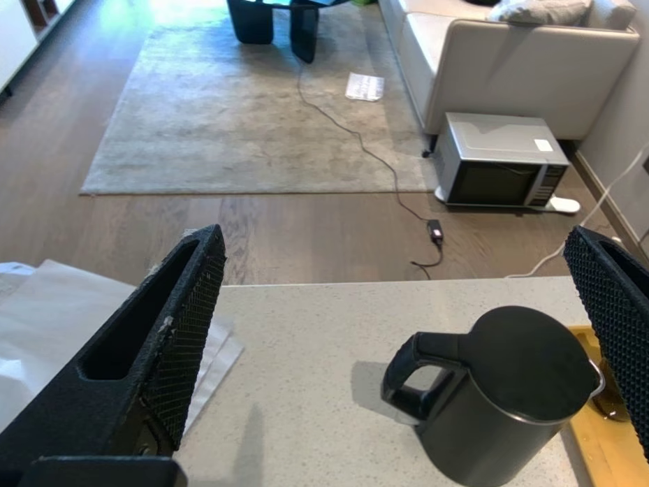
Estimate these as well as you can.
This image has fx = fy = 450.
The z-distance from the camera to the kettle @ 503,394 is 39.1cm.
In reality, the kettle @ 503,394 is 14.3cm wide.
